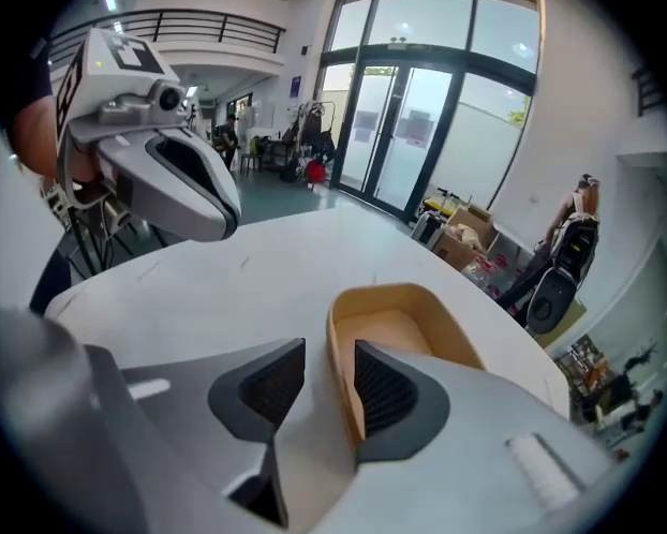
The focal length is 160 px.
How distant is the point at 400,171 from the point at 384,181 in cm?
32.2

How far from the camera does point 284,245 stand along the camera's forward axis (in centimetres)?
24.4

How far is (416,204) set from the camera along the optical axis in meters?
2.195

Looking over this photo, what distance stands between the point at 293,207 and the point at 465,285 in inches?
87.46

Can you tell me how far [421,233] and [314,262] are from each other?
1.444m

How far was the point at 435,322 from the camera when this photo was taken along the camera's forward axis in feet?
0.461

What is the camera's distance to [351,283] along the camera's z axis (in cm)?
21.3

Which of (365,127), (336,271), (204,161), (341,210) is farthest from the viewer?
(365,127)

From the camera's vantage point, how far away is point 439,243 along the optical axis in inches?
53.74

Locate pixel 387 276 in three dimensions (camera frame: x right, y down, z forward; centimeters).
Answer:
(8.2, 1.4, 23.8)

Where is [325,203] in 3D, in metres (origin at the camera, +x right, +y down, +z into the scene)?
(-0.125, -1.000, 2.428)

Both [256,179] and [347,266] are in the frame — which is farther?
[256,179]

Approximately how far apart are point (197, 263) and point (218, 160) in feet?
0.463

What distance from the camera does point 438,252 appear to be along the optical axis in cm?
139.9

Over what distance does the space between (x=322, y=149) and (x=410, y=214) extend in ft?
5.906

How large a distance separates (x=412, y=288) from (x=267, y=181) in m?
3.403

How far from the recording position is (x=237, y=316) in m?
0.146

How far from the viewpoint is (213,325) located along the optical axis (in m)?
0.132

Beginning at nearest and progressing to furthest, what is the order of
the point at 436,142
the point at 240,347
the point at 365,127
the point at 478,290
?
the point at 240,347 < the point at 478,290 < the point at 436,142 < the point at 365,127

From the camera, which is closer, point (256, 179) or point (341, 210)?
point (341, 210)

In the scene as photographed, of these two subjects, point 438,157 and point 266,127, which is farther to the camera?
point 266,127

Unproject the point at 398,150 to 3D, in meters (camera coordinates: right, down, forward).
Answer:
(0.982, -1.746, 2.025)

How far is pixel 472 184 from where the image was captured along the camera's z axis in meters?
1.567
